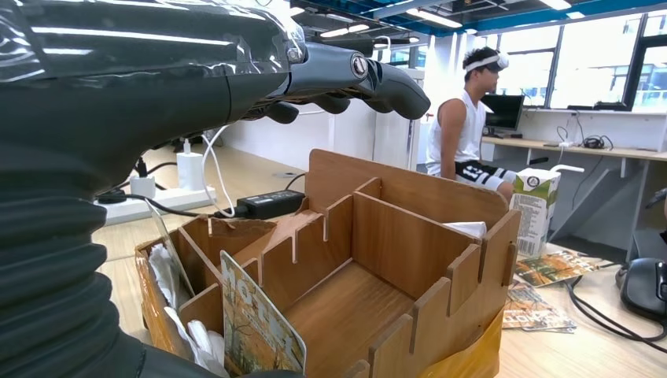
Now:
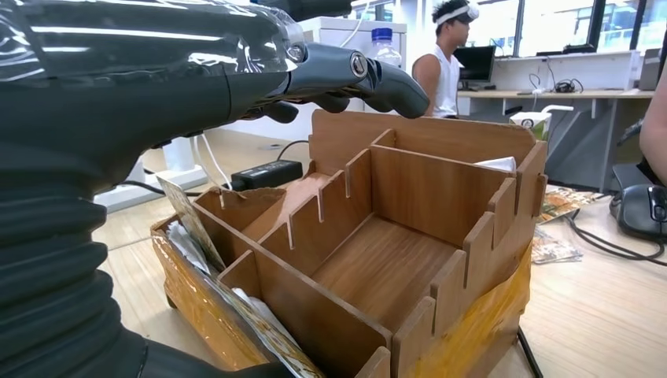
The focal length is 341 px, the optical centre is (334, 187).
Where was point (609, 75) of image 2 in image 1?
[642, 135]
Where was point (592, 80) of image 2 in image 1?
[624, 139]
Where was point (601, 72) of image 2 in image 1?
[633, 131]
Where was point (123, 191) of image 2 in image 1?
[131, 204]
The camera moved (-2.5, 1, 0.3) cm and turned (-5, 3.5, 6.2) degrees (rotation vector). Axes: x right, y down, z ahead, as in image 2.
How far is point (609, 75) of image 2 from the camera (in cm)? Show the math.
Same point in image 1: (642, 135)
Lens distortion: small
With the camera's turn undone = (642, 135) rotated by (5, -3.5, -6.2) degrees = (603, 76)
Disparity in x = 603 − 609 = -6 px, too small to triangulate
Depth ≈ 171.2 cm
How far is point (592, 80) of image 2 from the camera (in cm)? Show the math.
Same point in image 1: (624, 139)
Lens distortion: small
With the camera's turn undone = (624, 139) rotated by (5, -3.5, -6.2) degrees = (587, 82)
Disparity in x = 587 − 592 = -5 px, too small to triangulate
Depth ≈ 175.8 cm
